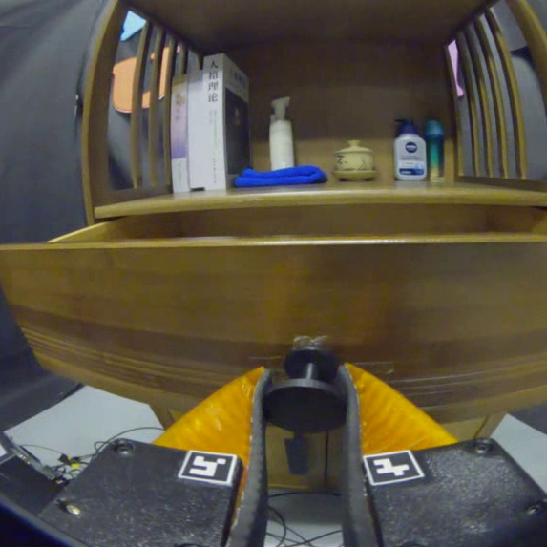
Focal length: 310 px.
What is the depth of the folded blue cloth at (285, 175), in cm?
48.9
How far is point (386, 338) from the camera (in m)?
0.14
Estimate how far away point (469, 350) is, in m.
0.14
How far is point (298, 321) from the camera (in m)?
0.14
